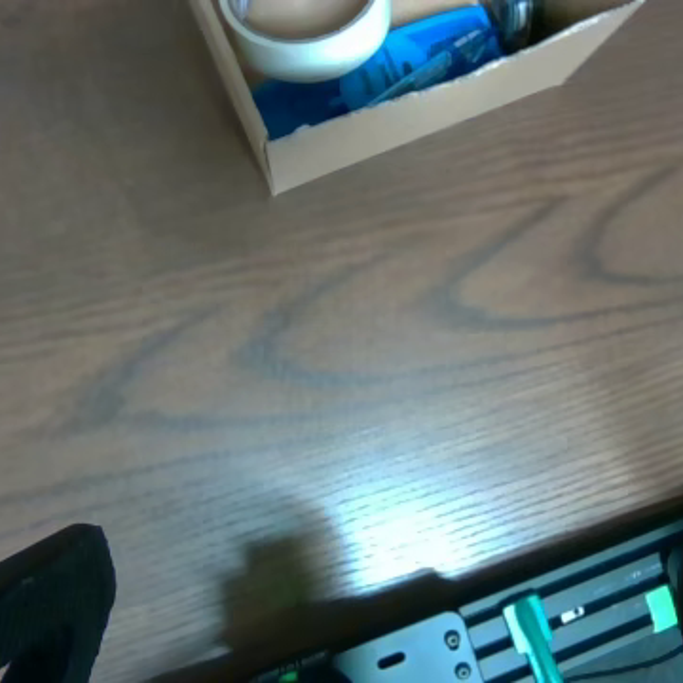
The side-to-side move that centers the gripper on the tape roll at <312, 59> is 0.040 meters to the left.
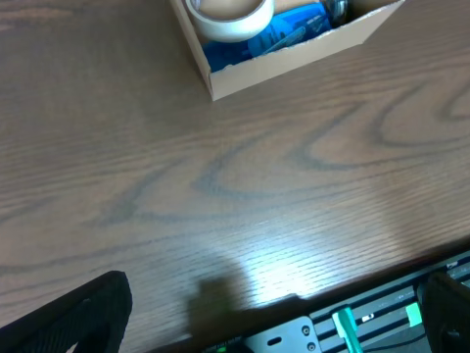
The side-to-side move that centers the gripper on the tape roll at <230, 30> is 0.043 meters to the left.
